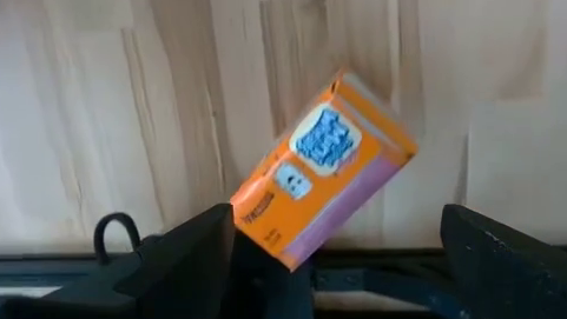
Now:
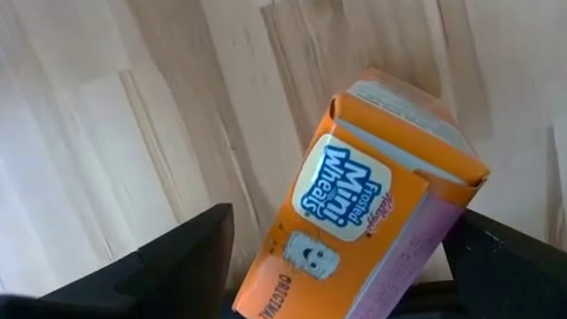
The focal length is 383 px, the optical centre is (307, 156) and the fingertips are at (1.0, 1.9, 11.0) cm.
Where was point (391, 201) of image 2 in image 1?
[356, 155]
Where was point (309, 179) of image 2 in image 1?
[306, 129]
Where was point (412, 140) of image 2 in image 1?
[379, 118]
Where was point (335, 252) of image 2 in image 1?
[310, 182]
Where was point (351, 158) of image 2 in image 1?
[339, 120]
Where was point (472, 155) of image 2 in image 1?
[411, 138]
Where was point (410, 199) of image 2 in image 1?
[368, 156]
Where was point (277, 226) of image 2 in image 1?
[273, 157]
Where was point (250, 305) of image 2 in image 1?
[238, 211]
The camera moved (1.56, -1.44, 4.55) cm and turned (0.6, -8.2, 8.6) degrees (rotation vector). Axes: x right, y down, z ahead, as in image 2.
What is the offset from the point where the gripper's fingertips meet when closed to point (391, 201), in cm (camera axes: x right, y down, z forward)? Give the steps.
In image 1: (356, 155)
Lens distortion: small
Without the rotation = (356, 155) rotated by (-0.6, 8.2, -8.6) degrees = (413, 147)
Shift in y = 147 − 201 = -54 px
Pixels from centre = 147 − 156 = -9 px
Depth = (focal length × move down − pixels from centre × move ahead) ÷ shift = (383 × (-1.44) − (-9) × 4.55) ÷ (-54) = (-551.52 − (-40.95)) ÷ (-54) = -510.57 ÷ (-54) = 9.5 cm
Right of the camera = (x − centre x) × depth ÷ focal length = (391 − 307) × 9.5 ÷ 383 = 2.1 cm
Down from the camera = (y − centre y) × depth ÷ focal length = (201 − 156) × 9.5 ÷ 383 = 1.1 cm
From the fingertips = (right, down, depth) − fingertips = (2.1, 1.1, 9.5) − (1.0, 1.9, 11.0) = (1.1, -0.8, -1.5) cm
Would the fingertips close on that exact spot? maybe
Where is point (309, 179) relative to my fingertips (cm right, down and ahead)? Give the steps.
In image 1: (306, 129)
Lens distortion: small
Without the rotation = (306, 129) rotated by (-0.6, 8.2, -8.6) degrees = (357, 129)
Shift in y = 129 − 179 = -50 px
Pixels from centre = 129 − 156 = -27 px
Depth = (focal length × move down − pixels from centre × move ahead) ÷ shift = (383 × (-1.44) − (-27) × 4.55) ÷ (-50) = (-551.52 − (-122.85)) ÷ (-50) = -428.67 ÷ (-50) = 8.6 cm
Right of the camera = (x − centre x) × depth ÷ focal length = (309 − 307) × 8.6 ÷ 383 = 0.0 cm
Down from the camera = (y − centre y) × depth ÷ focal length = (179 − 156) × 8.6 ÷ 383 = 0.5 cm
From the fingertips = (right, down, depth) − fingertips = (0.0, 0.5, 8.6) − (1.0, 1.9, 11.0) = (-1.0, -1.4, -2.4) cm
Would the fingertips close on that exact spot? no
